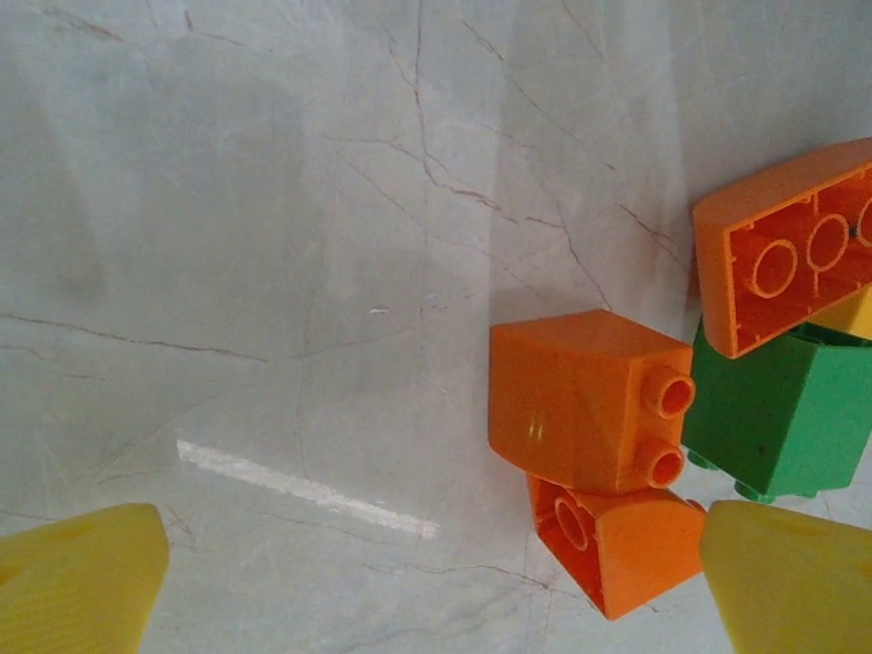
Question: Seen from behind a backlit sign showing this photo, does the green brick at pixel (780, 416) appear to the left or right of the orange lego at pixel (592, 388)?
Answer: left

Question: After mirroring the image left-to-right, would the orange lego at pixel (592, 388) sit to the left or right of the green brick at pixel (780, 416)?
Answer: right

